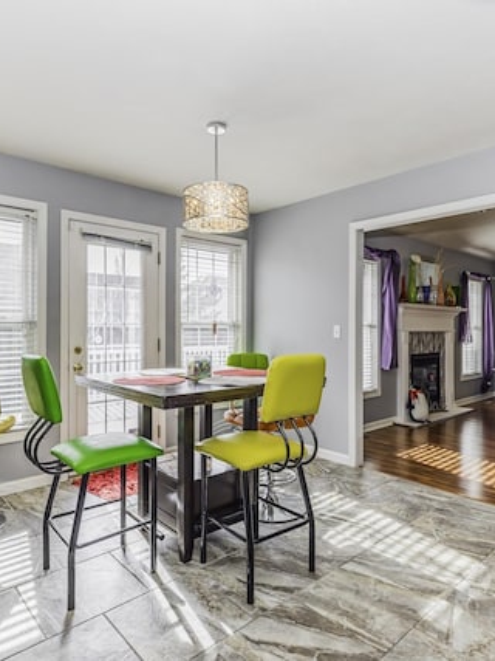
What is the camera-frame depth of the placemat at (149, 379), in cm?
248.8
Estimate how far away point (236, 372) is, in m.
2.969
